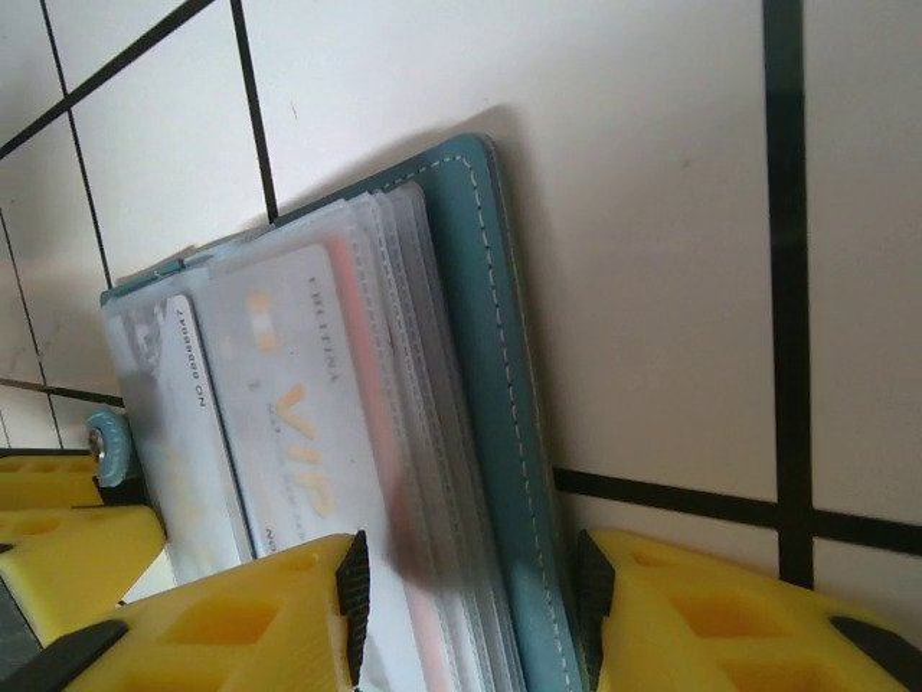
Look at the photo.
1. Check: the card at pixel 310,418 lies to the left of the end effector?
Yes
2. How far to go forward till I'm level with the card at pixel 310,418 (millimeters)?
22 mm
